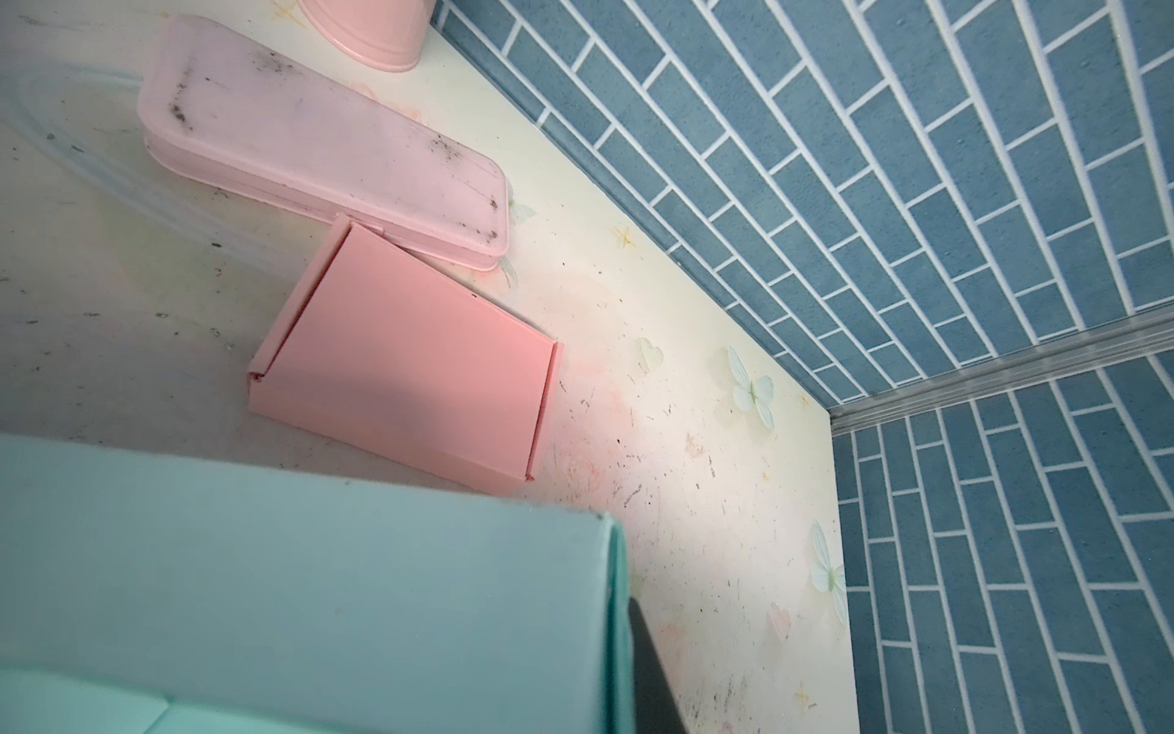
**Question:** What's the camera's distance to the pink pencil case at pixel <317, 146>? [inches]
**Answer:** 10.0

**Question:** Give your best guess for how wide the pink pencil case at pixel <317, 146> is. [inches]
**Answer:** 3.6

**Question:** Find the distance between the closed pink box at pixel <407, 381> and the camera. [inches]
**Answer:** 9.1

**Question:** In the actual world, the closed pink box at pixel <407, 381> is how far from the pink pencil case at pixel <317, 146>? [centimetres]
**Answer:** 15.3

